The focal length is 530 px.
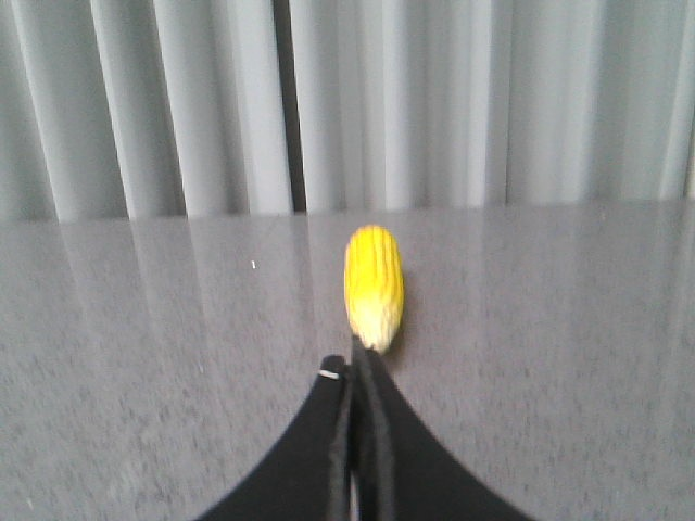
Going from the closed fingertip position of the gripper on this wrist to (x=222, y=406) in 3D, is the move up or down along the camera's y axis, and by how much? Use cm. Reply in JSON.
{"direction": "down", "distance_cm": 6.6}

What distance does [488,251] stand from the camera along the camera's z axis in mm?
573

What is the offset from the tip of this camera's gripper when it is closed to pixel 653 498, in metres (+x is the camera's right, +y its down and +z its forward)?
(0.139, 0.083, 0.131)

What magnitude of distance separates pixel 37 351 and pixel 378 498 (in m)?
0.42

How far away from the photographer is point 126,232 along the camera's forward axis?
72.1 centimetres

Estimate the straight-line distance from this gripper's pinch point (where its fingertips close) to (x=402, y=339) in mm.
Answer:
289

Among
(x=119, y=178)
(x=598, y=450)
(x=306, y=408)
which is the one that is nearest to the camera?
(x=306, y=408)

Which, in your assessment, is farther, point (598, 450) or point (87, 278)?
point (87, 278)

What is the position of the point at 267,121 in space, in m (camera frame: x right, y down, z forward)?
(-0.103, -0.171, 0.720)

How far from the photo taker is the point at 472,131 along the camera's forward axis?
701mm

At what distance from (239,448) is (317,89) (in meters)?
0.52

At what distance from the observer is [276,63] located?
702 mm

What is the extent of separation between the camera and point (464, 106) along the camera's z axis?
0.70 metres

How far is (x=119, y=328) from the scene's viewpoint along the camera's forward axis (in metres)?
0.44

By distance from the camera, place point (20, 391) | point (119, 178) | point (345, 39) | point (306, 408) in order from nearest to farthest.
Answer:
point (306, 408) < point (20, 391) < point (345, 39) < point (119, 178)

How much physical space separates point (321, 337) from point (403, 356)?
6.8 cm

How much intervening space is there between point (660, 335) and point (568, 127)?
1.286ft

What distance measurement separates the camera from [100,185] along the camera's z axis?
778 millimetres

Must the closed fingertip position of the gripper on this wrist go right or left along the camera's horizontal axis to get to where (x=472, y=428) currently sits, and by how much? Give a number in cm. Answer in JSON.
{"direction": "right", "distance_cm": 6.9}

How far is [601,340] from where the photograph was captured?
1.261ft

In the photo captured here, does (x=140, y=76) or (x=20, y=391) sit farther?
(x=140, y=76)

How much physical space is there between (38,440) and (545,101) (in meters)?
0.66

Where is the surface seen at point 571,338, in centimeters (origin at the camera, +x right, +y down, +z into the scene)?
(16.4, 6.5, 38.8)

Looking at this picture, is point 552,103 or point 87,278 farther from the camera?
point 552,103

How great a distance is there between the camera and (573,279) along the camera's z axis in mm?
488

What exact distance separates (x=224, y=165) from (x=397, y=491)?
74.1 cm

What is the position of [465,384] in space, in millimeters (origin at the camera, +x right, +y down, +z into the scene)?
(77, 87, 341)
